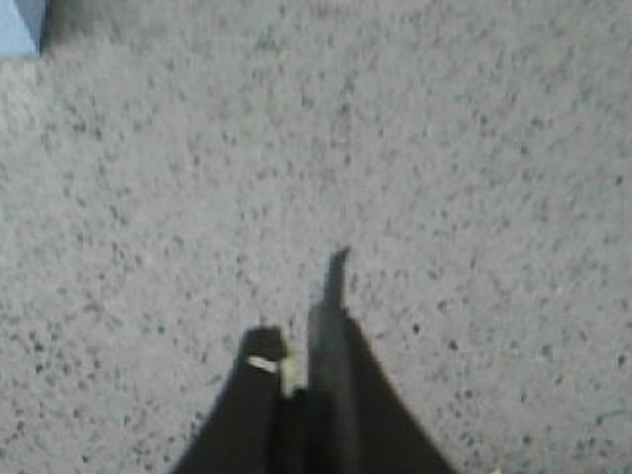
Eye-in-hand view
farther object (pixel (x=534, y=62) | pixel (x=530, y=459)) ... pixel (x=534, y=62)
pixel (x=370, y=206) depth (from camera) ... 0.276 m
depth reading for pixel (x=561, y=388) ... 0.251 m
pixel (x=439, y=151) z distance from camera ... 0.284 m
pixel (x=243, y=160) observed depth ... 0.284 m
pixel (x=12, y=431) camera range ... 0.248 m
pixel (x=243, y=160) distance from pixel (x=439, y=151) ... 0.057 m
